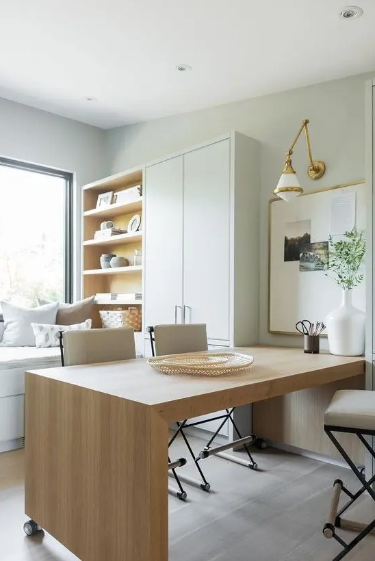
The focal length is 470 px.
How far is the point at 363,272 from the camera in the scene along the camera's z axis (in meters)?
2.87

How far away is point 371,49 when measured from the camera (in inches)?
106

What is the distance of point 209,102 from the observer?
3.77m

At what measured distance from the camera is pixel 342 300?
2748 millimetres

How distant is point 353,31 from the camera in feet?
8.34

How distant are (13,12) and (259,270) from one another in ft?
7.41

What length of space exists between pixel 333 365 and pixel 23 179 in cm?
346

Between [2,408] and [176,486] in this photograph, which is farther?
[2,408]

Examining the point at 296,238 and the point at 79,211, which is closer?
the point at 296,238

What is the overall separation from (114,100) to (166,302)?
1791mm

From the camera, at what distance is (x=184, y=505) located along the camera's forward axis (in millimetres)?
2328

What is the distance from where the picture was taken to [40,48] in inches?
121

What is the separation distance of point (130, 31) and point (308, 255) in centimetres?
180

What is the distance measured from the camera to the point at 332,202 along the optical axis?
305 centimetres

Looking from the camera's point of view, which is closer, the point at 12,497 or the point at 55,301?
the point at 12,497

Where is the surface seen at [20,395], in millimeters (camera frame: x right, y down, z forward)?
(-1168, 800, 3250)

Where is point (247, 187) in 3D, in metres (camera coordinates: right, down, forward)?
(0.43, -0.68, 3.37)

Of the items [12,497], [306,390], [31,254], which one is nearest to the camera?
[12,497]

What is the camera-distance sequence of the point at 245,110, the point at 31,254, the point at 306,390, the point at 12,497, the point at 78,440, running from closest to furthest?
the point at 78,440 < the point at 12,497 < the point at 306,390 < the point at 245,110 < the point at 31,254

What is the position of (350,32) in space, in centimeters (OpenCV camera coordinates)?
(89, -136, 255)

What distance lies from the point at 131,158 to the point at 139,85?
1.12 meters

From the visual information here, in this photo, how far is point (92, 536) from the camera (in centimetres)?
166

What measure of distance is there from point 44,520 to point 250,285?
6.70 ft
